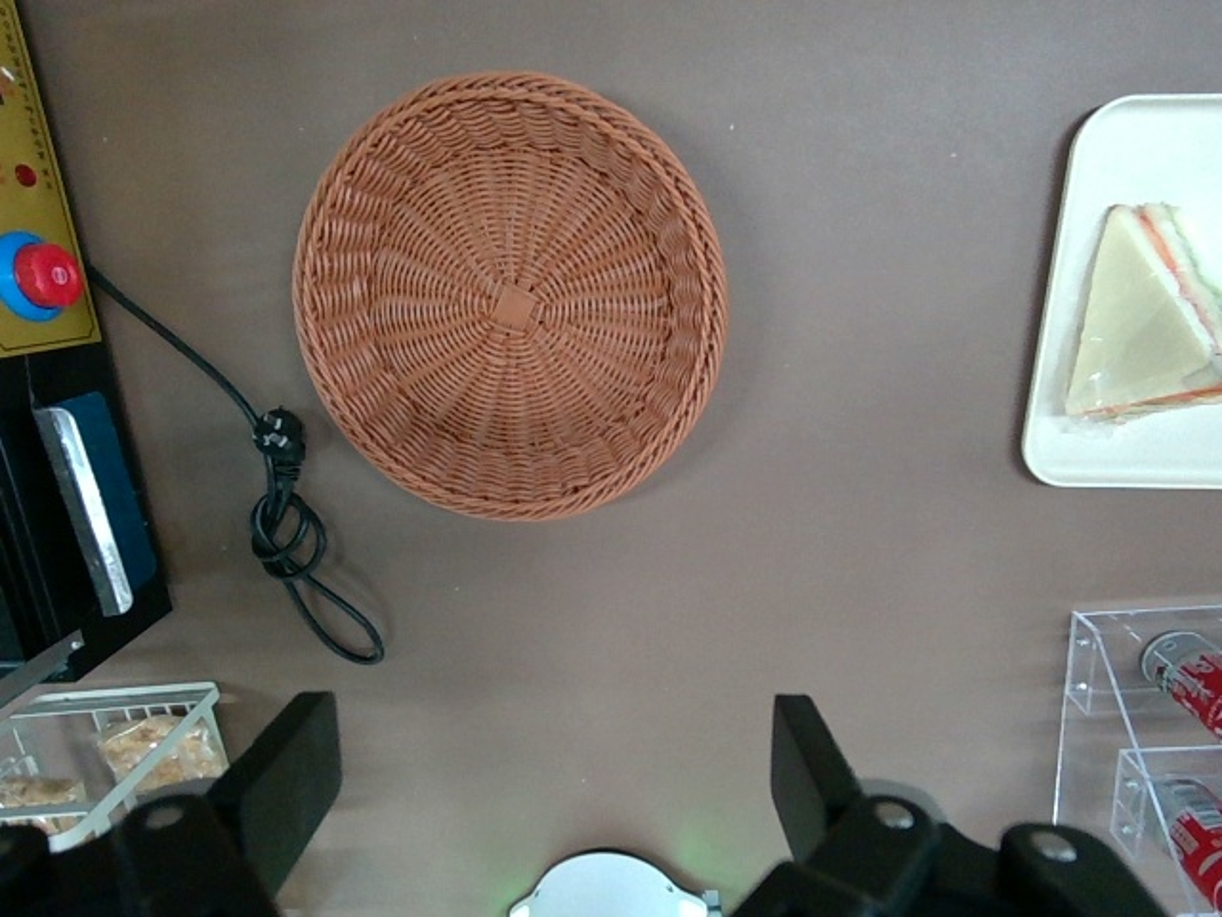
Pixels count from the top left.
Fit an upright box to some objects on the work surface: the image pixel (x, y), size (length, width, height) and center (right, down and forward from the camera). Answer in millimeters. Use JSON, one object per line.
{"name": "round brown wicker basket", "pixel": [510, 293], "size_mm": [283, 280, 59], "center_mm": [-71, -104, 518]}
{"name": "black power cable", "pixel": [289, 539], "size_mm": [362, 91, 30], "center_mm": [-273, -1, 577]}

